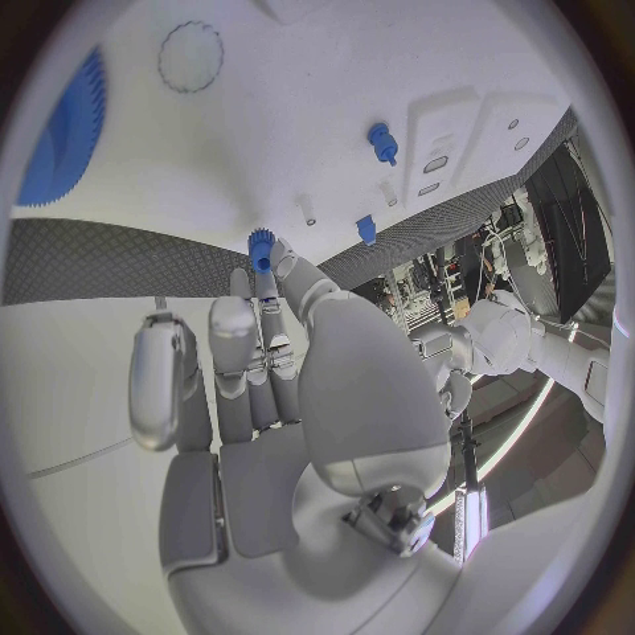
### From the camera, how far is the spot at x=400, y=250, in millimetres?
386mm

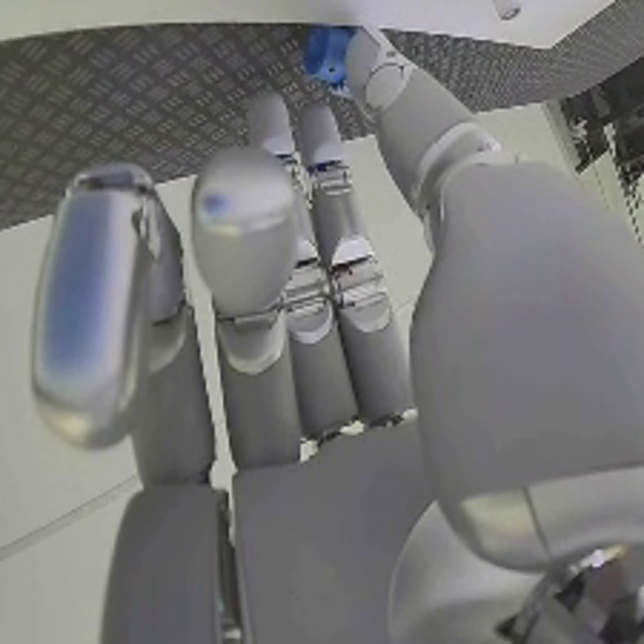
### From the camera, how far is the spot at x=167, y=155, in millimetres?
158mm

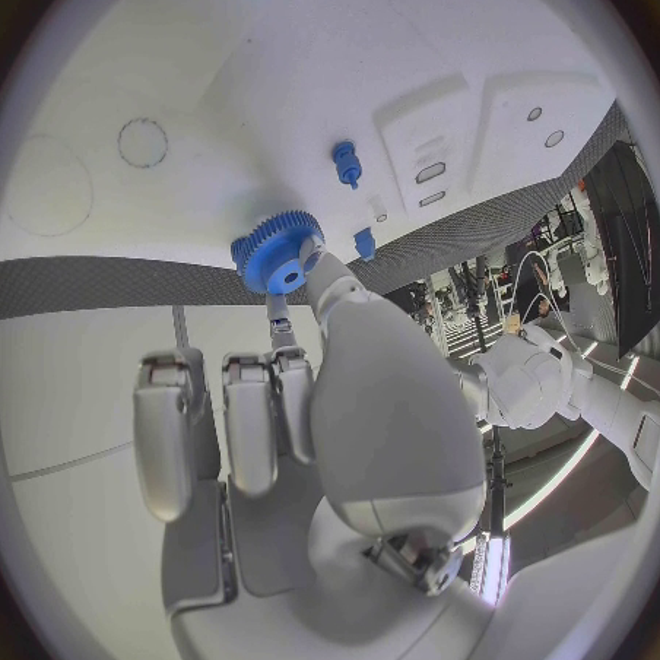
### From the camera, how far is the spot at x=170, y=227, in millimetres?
101mm

